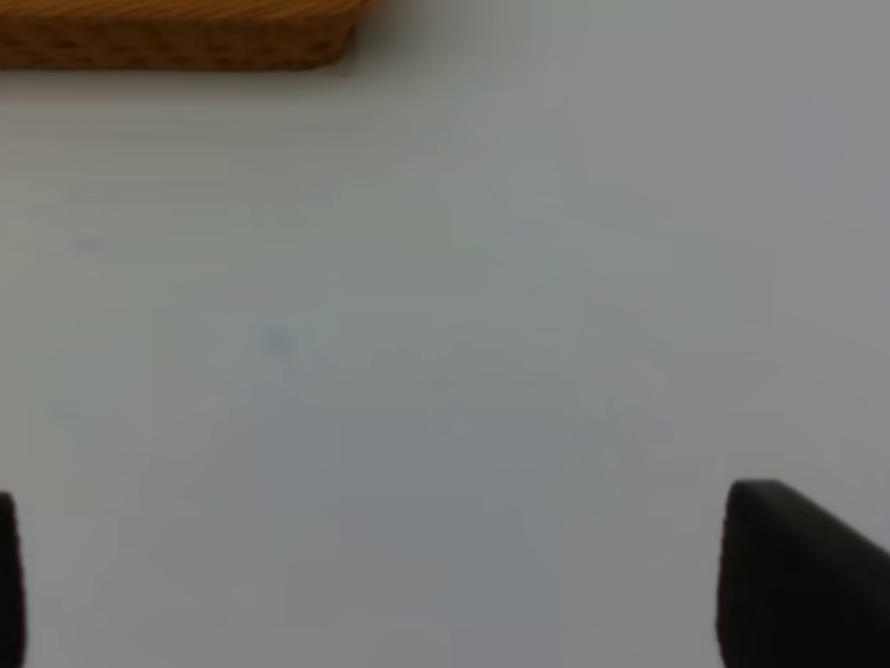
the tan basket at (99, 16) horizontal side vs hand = Left
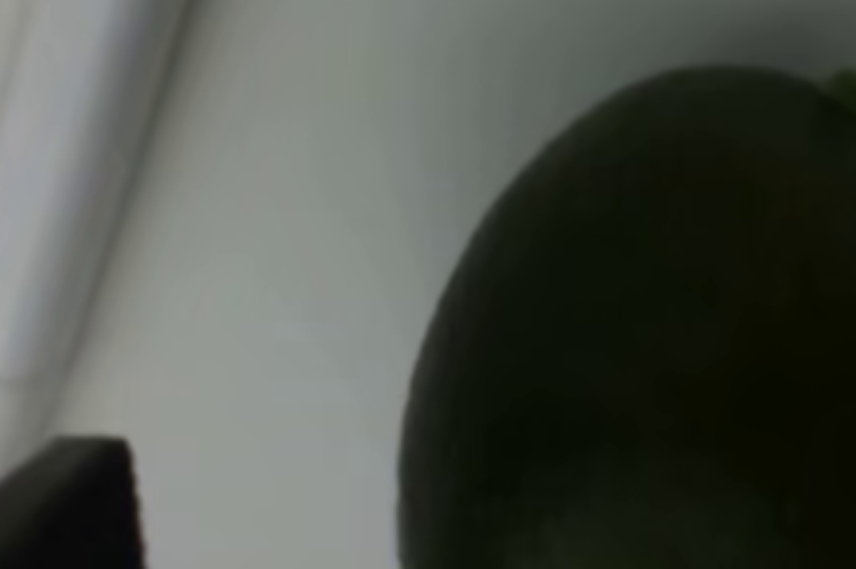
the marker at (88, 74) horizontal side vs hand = Left
